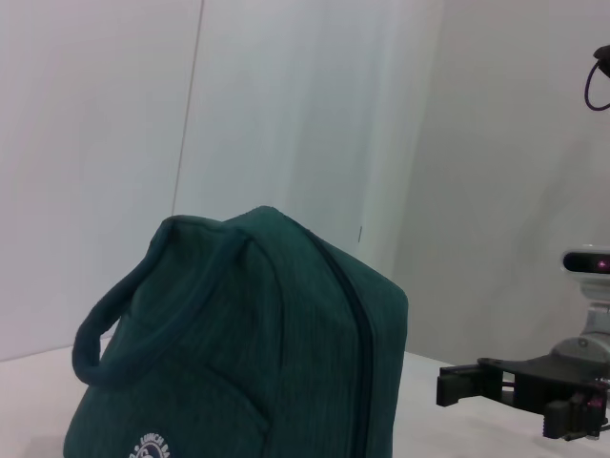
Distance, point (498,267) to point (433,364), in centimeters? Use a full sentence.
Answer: A straight line from point (498,267) to point (433,364) would be 75.7 cm long.
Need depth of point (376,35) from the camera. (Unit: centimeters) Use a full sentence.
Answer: The distance between the lens and point (376,35) is 117.9 cm.
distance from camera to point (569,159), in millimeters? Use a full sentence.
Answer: Looking through the camera, point (569,159) is about 1435 mm away.
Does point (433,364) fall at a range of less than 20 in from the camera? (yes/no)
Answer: No.
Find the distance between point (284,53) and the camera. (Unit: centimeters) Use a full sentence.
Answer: The z-distance from the camera to point (284,53) is 88.9 cm.
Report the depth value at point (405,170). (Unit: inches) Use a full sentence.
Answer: The range from the camera to point (405,170) is 59.2 in.
